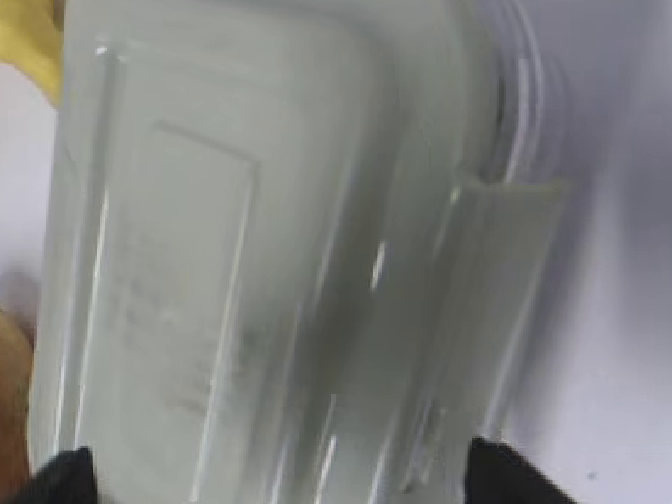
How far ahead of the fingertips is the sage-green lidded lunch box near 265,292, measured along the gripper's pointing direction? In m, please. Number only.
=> 0.032
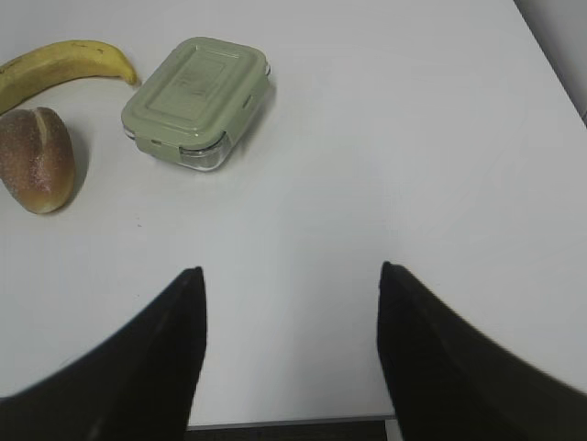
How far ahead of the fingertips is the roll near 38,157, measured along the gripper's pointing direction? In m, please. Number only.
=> 0.278
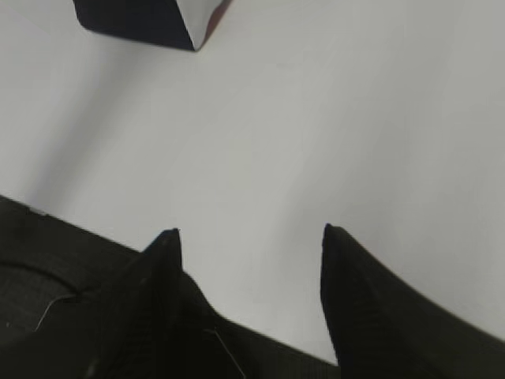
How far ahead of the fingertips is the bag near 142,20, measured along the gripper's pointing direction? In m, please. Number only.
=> 0.322
